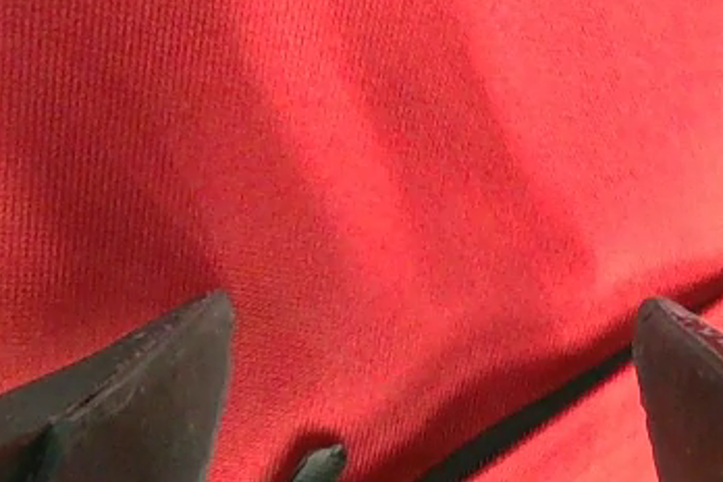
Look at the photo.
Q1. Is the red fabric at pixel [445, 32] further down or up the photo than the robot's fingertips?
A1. up

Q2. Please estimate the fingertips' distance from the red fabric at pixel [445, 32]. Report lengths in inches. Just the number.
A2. 2.0

